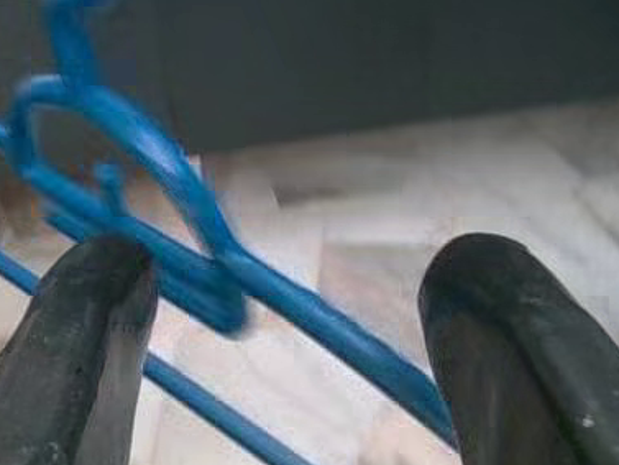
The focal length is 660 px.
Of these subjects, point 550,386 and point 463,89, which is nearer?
point 550,386

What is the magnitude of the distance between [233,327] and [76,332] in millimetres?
73

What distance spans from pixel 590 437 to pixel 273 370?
0.904 m

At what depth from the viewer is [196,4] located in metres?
0.832

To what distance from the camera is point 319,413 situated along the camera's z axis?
2.940 ft

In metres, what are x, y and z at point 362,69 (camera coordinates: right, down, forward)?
(0.072, -0.228, 0.940)

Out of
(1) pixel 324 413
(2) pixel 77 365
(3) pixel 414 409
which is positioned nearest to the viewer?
(2) pixel 77 365

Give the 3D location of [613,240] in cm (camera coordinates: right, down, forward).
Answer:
(49.5, 1.5, 112.7)

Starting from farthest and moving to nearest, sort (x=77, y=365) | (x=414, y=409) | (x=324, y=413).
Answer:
(x=324, y=413) > (x=414, y=409) > (x=77, y=365)

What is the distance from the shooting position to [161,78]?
2.901ft

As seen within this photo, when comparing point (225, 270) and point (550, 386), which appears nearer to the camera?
point (550, 386)

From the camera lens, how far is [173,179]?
0.121 metres

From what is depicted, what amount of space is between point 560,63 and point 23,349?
1.046 metres

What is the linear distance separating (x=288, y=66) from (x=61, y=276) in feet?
2.839

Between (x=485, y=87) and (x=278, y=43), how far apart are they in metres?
0.323

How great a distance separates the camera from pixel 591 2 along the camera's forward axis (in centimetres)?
94.6

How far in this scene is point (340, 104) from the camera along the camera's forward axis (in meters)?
0.972

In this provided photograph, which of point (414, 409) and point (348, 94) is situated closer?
point (414, 409)

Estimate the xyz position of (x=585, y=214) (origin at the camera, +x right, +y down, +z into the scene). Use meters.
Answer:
(0.468, -0.030, 1.170)

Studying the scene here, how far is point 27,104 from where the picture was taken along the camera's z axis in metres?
0.153

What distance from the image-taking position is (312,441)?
86.8cm

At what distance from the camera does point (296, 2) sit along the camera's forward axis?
2.820 ft

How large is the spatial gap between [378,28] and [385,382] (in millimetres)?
854
